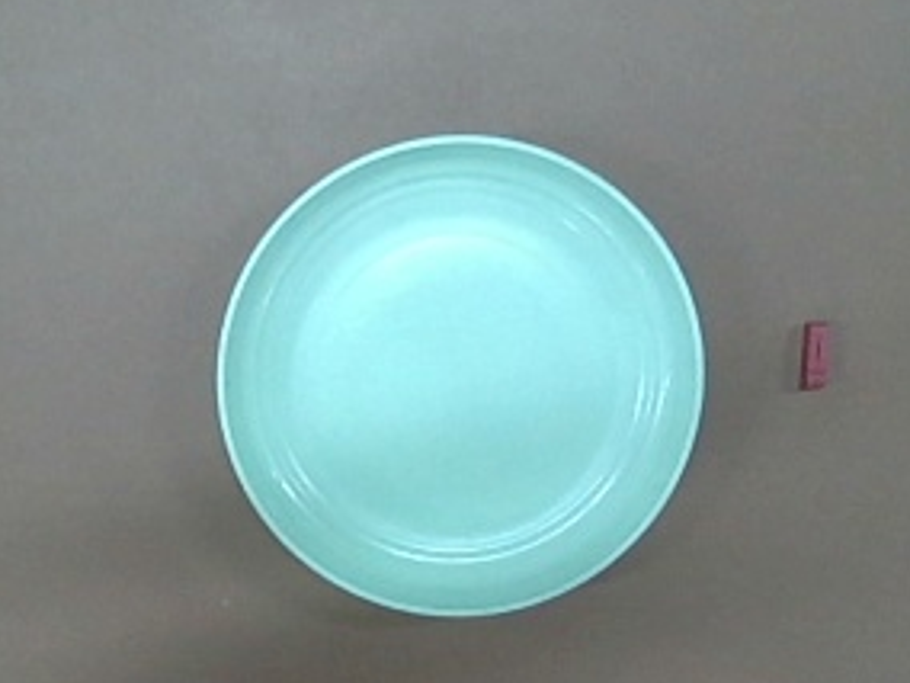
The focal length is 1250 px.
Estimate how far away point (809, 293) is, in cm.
52.4
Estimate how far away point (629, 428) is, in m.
0.522
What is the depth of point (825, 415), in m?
0.533
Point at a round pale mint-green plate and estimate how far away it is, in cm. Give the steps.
Location: (466, 338)
Opposite edges: (219, 376), (703, 376)
Span in pixels = 703 − 219 = 484 px
Physical span ≈ 19.7 cm
Distance = focal length × physical span ÷ span in pixels = 1250 × 19.7 ÷ 484 = 50.9 cm
